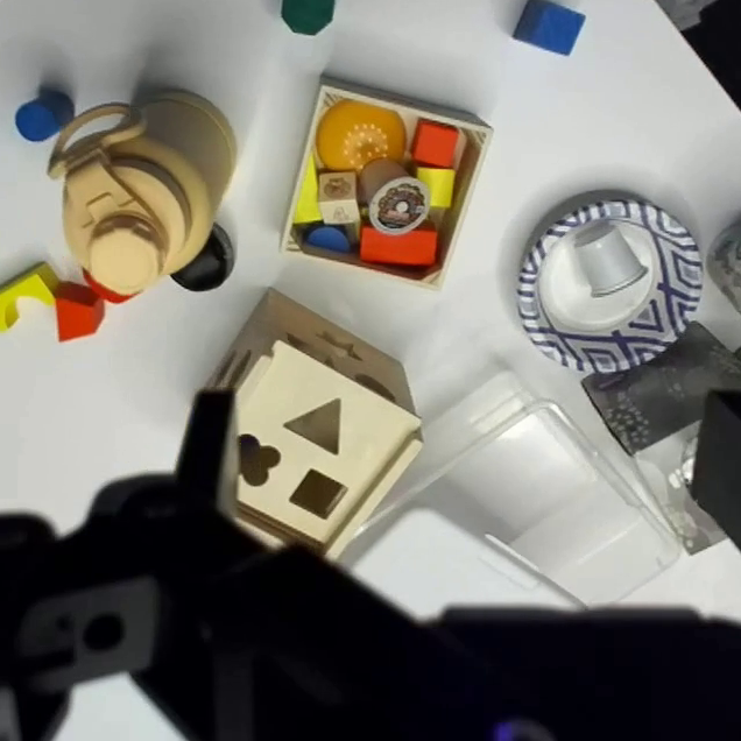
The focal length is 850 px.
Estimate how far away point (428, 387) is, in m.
0.78
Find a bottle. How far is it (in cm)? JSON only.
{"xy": [143, 171], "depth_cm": 46.6}
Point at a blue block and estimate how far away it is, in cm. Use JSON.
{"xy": [548, 28], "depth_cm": 60.7}
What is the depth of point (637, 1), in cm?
65.3
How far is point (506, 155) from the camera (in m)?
0.70
